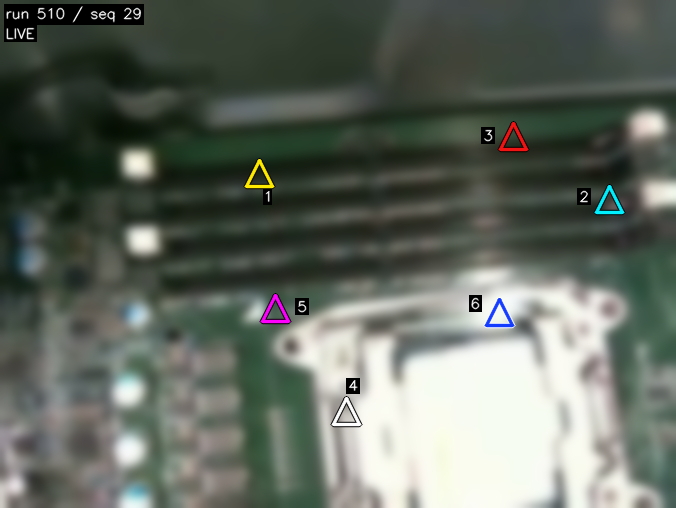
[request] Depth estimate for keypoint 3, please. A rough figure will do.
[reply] approximately 21 centimeters
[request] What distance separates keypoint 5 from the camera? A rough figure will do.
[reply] approximately 19 centimeters
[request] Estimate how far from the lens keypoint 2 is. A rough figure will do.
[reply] approximately 21 centimeters
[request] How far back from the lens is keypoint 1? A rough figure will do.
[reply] approximately 20 centimeters
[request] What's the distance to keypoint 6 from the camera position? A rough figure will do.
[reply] approximately 20 centimeters
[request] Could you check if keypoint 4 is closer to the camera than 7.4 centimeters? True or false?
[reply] false
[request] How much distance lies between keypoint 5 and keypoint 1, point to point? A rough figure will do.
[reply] approximately 4 centimeters
